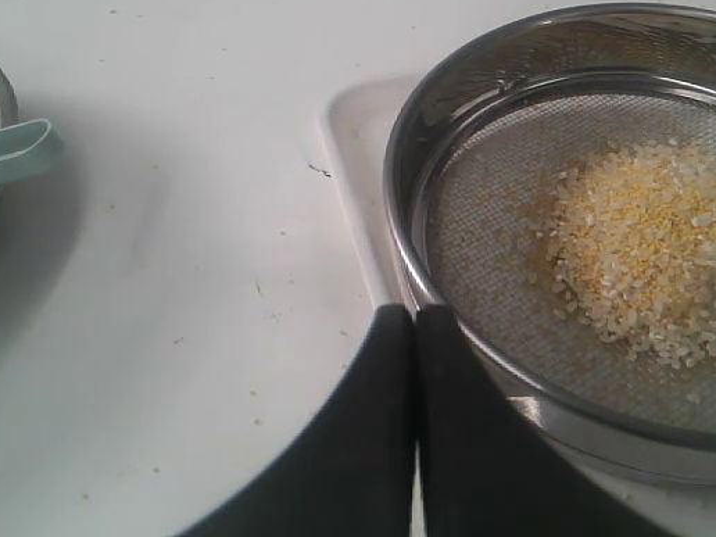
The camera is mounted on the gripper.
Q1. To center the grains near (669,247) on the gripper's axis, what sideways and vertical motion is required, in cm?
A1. 10.5 centimetres to the right and 5.3 centimetres down

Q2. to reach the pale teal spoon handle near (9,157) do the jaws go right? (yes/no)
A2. no

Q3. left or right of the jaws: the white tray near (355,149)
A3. left

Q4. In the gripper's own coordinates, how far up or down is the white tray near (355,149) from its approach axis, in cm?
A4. 3.4 centimetres down

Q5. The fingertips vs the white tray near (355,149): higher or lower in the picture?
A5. lower

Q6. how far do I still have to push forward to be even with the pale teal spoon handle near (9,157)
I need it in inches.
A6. 5.1 inches

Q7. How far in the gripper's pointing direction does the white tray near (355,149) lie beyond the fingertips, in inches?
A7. 8.5 inches

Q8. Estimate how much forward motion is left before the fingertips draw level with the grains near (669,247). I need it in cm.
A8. 14.6 centimetres

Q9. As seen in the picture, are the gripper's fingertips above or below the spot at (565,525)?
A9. above

